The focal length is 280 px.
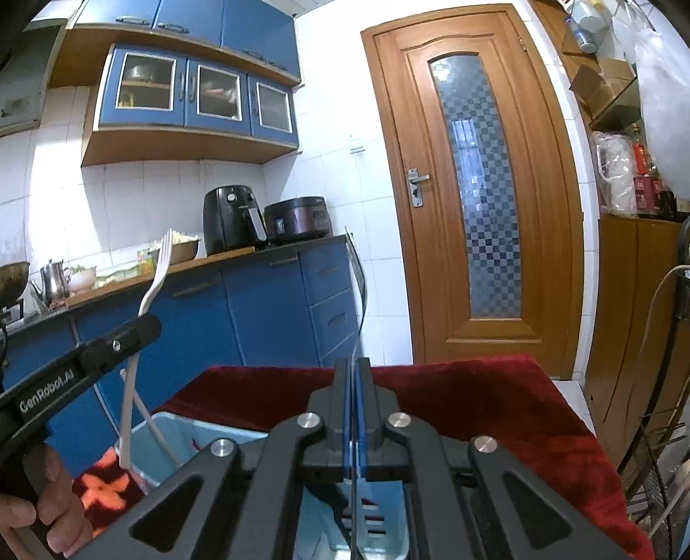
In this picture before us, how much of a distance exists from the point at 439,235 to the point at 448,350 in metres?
0.57

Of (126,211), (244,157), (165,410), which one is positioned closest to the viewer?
(165,410)

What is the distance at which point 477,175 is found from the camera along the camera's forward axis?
1070 millimetres

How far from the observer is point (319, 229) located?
1.31m

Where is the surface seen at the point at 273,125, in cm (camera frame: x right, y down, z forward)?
(-36.8, -79.5, 124.4)

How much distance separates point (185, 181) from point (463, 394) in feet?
4.57

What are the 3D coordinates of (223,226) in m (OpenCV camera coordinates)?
(-0.475, -0.211, 1.006)

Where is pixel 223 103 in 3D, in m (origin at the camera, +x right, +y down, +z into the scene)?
(-0.532, -0.787, 0.966)

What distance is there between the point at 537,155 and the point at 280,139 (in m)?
1.23

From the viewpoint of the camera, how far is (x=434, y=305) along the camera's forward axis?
129.3 centimetres

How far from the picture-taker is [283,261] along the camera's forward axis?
101.5 cm

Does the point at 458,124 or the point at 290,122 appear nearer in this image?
the point at 458,124

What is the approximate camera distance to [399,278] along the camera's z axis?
1362 mm

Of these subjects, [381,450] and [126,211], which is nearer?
[381,450]

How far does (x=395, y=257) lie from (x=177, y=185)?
112.2cm

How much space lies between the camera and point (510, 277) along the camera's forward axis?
109.4 cm

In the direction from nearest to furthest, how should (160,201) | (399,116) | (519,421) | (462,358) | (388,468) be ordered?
(388,468)
(519,421)
(160,201)
(399,116)
(462,358)

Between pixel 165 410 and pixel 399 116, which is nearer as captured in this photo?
pixel 165 410

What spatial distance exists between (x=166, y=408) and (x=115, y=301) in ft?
1.07

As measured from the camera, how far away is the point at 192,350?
668 mm

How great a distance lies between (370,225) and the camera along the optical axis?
1.36 meters

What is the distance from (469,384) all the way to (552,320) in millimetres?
1048

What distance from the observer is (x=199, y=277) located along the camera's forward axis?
0.70 m
